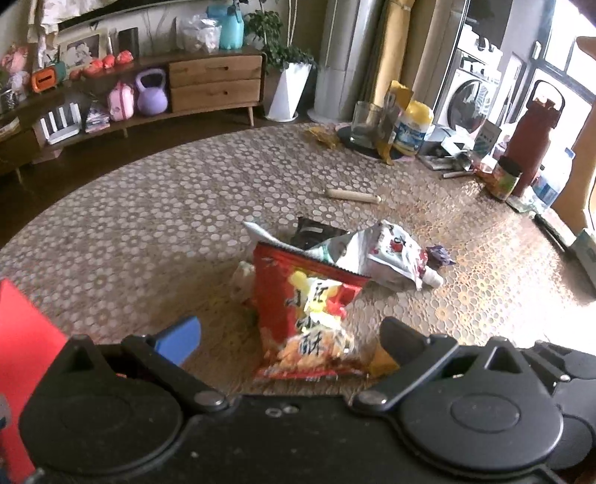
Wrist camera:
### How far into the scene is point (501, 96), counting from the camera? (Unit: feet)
5.1 feet

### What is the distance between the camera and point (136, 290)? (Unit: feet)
0.8 feet

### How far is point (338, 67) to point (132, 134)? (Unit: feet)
4.2 feet

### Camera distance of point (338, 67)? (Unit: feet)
4.4 feet

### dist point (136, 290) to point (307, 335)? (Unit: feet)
0.6 feet

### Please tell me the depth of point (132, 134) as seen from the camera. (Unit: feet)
4.5 feet

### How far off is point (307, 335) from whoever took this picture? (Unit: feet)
0.6 feet

